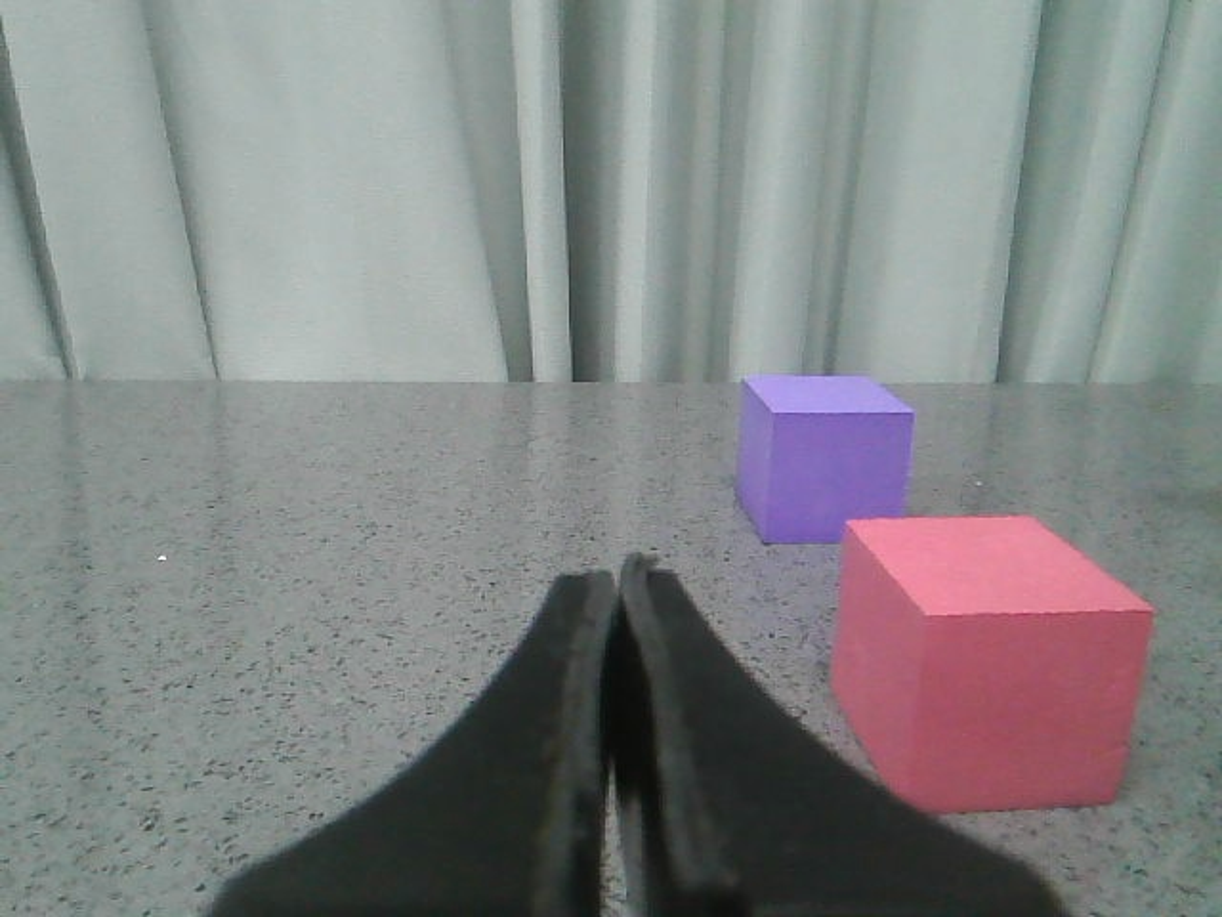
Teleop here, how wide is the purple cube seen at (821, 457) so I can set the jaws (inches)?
3 inches
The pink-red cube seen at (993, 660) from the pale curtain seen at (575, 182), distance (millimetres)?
483 millimetres
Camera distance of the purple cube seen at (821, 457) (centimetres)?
40 centimetres
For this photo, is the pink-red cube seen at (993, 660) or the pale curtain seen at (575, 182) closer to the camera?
the pink-red cube
